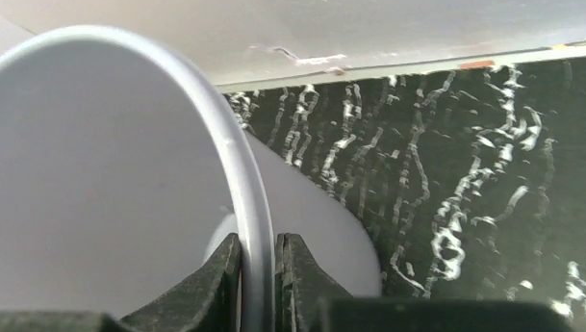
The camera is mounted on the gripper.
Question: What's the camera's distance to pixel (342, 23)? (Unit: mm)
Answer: It's roughly 441mm from the lens.

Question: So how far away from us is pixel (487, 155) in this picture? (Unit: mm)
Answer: 368mm from the camera.

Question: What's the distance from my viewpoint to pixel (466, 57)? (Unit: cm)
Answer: I'd say 41cm.

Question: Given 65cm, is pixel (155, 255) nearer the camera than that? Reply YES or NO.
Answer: YES

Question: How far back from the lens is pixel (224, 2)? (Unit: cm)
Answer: Estimated at 46cm.

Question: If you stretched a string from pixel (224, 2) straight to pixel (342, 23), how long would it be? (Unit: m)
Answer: 0.13m or so.

